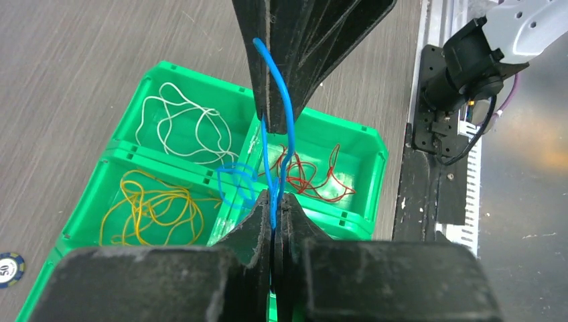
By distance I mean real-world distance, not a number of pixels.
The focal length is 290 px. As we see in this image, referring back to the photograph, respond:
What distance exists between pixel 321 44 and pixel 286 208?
0.068 metres

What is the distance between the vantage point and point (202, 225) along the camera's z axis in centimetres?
37.4

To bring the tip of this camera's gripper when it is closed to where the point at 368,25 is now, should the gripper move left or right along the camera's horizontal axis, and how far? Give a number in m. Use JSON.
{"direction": "right", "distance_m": 0.040}

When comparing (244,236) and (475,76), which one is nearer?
(244,236)

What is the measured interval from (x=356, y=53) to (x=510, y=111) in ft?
0.935

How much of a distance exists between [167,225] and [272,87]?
311 millimetres

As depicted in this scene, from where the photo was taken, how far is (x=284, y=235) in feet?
0.290

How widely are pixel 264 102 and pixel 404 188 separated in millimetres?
366

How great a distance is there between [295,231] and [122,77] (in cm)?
44.0

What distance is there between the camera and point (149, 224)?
1.204 ft

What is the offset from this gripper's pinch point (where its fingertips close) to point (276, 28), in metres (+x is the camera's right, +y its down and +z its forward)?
(0.001, -0.063, -0.052)

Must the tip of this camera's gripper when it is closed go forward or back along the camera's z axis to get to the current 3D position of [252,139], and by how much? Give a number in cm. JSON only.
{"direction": "forward", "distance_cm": 19.3}

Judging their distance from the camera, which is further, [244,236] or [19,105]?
[19,105]

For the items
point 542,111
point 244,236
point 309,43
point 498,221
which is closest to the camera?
point 244,236

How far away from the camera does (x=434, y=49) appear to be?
1.649ft

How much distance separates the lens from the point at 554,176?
469 millimetres

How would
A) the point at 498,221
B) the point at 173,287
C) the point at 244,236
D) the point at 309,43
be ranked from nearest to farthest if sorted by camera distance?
the point at 173,287 < the point at 244,236 < the point at 309,43 < the point at 498,221

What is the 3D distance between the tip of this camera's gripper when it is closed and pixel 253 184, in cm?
18.0

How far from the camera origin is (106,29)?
17.55 inches

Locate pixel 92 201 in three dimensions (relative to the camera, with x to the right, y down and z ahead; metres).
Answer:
(-0.224, 0.047, 0.334)

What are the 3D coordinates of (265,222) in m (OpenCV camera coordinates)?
(-0.006, 0.021, 0.100)

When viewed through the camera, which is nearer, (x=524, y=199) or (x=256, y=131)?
(x=256, y=131)

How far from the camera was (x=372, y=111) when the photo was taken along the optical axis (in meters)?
0.465

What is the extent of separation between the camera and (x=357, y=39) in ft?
0.416

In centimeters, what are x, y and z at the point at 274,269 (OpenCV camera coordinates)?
(-0.3, 3.2, 8.7)

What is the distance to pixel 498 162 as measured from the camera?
465 millimetres

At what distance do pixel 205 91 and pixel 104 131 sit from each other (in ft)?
0.523
